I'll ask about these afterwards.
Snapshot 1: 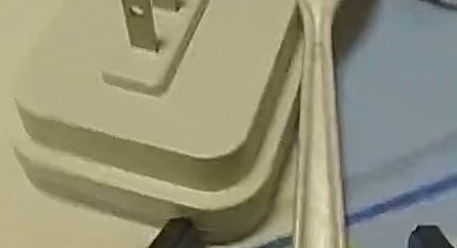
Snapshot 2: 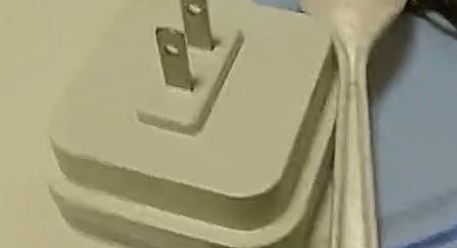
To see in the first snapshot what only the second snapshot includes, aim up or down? up
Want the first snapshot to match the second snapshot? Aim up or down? up
